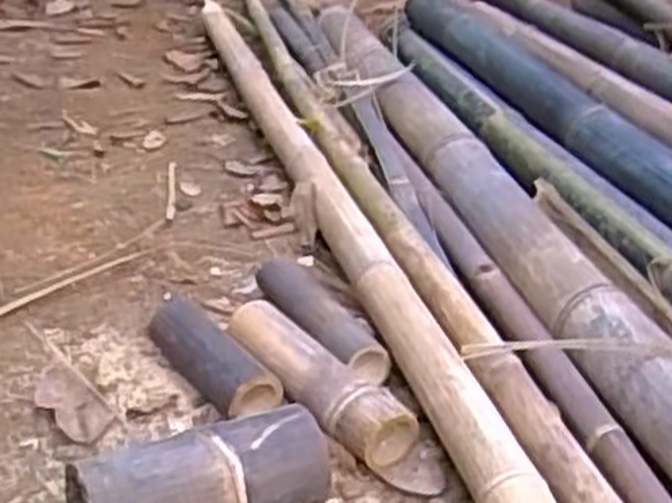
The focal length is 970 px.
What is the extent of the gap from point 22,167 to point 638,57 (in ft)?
3.726

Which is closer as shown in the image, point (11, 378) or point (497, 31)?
point (11, 378)

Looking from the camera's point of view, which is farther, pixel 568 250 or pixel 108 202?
pixel 108 202

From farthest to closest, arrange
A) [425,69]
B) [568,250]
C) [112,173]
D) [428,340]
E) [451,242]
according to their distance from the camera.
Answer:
[425,69] > [112,173] > [451,242] > [568,250] > [428,340]

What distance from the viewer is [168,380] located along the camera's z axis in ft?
3.451

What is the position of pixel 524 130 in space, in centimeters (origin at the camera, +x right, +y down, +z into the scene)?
(31.5, -20.3, 161.7)

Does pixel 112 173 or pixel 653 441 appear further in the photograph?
pixel 112 173

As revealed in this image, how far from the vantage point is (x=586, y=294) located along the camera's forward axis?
1077mm

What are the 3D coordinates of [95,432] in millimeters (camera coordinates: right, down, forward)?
(-242, 182, 987)

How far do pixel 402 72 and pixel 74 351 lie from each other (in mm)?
932

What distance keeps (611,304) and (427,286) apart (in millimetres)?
213

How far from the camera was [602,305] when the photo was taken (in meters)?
1.061

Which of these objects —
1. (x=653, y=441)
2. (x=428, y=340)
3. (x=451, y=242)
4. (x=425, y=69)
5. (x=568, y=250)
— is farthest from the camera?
(x=425, y=69)

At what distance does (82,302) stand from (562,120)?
82.6 cm

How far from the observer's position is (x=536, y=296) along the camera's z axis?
114.8 centimetres

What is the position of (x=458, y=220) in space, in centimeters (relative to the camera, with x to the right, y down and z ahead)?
(17.2, -4.4, 136.7)

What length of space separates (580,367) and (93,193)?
2.627 feet

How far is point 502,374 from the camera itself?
3.195 feet

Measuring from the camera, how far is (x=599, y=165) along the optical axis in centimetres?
144.0

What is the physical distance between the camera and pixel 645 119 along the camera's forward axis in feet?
5.174

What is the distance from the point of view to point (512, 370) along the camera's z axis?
97.6 centimetres

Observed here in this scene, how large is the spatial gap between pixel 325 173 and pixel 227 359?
46.0 centimetres

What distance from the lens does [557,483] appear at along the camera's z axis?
846 mm
